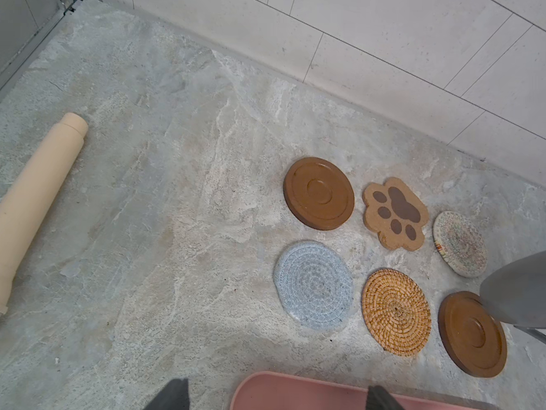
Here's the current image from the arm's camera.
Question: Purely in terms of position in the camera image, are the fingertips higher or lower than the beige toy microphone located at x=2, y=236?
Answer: In the camera image, the fingertips appear lower than the beige toy microphone located at x=2, y=236.

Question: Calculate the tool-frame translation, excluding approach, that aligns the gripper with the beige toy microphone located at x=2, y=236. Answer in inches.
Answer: The gripper should go 9.5in left and 0.9in down.

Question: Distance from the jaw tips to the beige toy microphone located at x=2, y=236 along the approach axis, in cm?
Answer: 16.2cm along the approach axis.

